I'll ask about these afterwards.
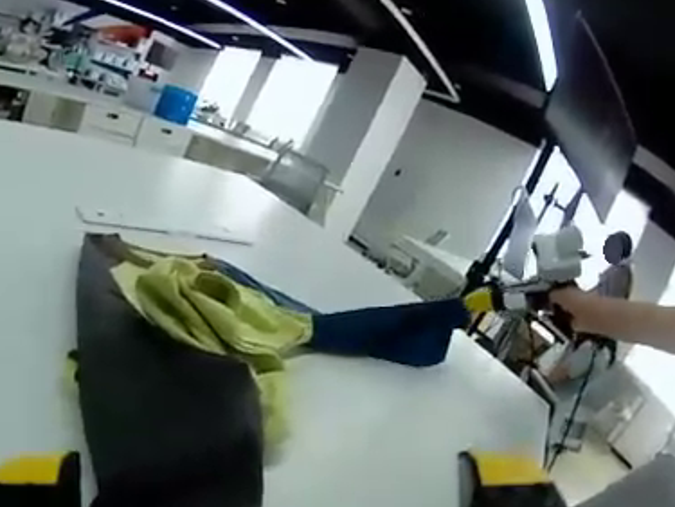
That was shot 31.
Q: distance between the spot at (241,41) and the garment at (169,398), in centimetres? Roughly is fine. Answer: ~747 cm
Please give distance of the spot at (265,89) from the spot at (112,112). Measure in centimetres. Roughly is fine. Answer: ~463 cm
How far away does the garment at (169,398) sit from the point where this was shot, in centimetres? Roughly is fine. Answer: ~19 cm
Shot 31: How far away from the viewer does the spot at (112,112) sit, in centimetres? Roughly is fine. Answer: ~194 cm
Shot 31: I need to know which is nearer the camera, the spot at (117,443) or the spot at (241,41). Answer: The spot at (117,443)
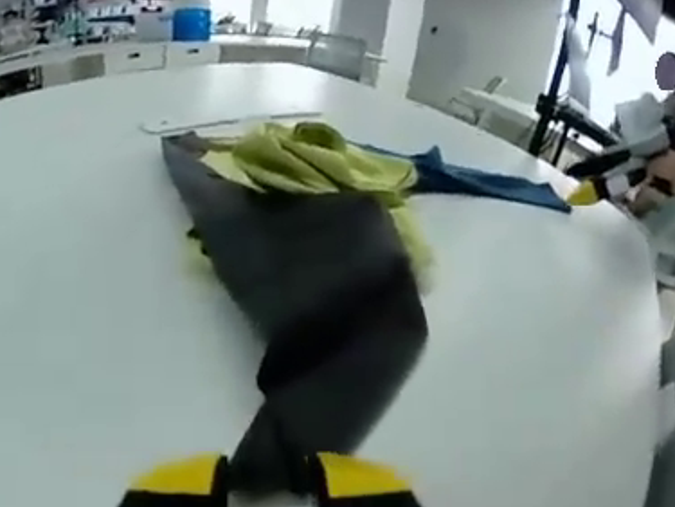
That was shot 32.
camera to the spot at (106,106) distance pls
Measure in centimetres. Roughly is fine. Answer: ~53 cm
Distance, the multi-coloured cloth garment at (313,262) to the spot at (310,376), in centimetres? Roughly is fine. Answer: ~6 cm
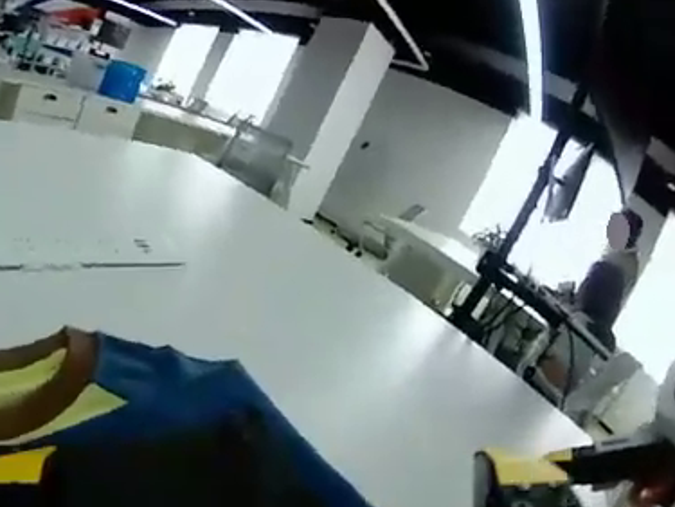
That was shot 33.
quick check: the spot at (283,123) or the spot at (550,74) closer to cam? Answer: The spot at (550,74)
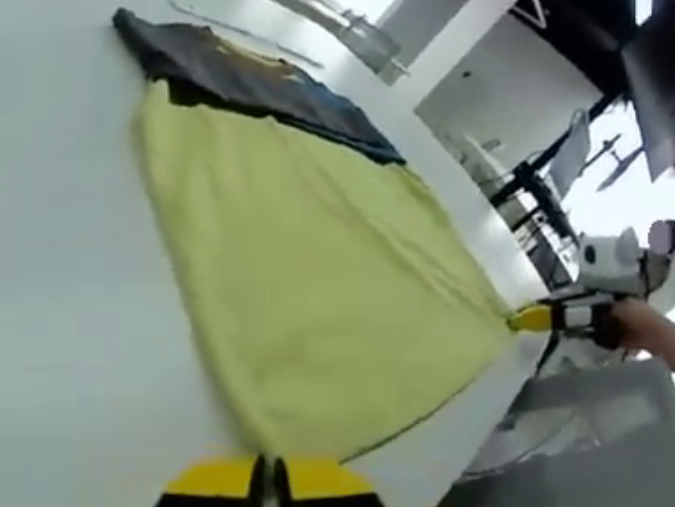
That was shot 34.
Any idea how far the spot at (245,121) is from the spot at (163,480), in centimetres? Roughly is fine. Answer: ~25 cm
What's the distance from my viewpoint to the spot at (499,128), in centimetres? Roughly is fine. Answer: ~464 cm
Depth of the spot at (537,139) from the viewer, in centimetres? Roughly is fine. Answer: ~439 cm
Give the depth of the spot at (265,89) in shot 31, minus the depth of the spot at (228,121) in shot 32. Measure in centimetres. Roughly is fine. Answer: 564 cm
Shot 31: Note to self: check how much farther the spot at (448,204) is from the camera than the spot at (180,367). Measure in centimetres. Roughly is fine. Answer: ~496 cm
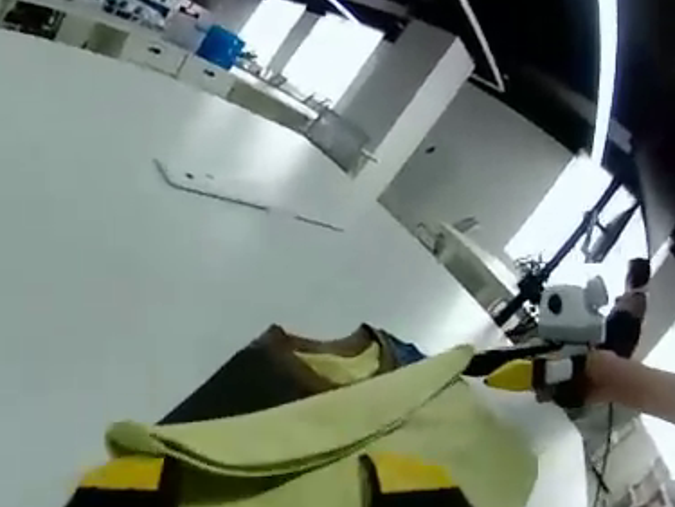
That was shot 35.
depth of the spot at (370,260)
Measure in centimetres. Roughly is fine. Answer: ~54 cm
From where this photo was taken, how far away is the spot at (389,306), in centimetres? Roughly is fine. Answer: ~44 cm
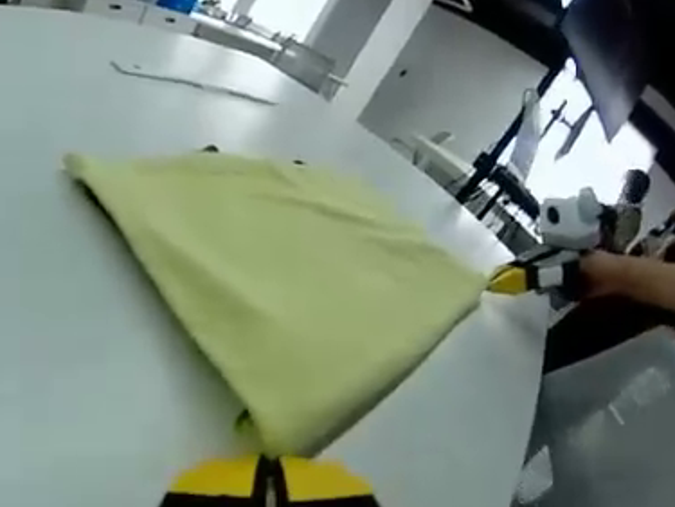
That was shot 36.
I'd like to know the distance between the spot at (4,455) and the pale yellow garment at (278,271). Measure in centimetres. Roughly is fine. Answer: ~16 cm
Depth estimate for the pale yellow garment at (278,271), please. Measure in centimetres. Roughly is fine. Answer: ~21 cm
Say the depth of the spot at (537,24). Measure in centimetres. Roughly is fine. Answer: ~358 cm
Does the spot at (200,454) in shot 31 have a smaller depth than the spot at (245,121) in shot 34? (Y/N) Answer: Y
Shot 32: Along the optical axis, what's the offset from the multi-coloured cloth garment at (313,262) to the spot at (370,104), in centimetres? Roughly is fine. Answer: ~58 cm
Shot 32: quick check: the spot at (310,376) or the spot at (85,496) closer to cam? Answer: The spot at (85,496)
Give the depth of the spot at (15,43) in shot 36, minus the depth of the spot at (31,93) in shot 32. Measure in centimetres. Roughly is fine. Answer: -33 cm
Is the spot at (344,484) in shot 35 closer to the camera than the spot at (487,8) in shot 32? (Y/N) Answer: Y
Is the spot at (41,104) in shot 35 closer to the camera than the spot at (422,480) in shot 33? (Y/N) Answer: N
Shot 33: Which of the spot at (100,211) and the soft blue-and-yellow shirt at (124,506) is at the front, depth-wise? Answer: The soft blue-and-yellow shirt at (124,506)
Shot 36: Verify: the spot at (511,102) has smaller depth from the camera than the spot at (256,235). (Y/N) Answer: N
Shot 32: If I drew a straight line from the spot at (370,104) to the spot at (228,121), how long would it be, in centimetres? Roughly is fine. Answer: ~39 cm
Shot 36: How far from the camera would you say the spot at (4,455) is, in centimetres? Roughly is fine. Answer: ~7 cm
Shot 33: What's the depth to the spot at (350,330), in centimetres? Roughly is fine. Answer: ~42 cm
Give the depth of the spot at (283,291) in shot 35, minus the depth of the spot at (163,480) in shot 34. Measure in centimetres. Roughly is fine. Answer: 21 cm
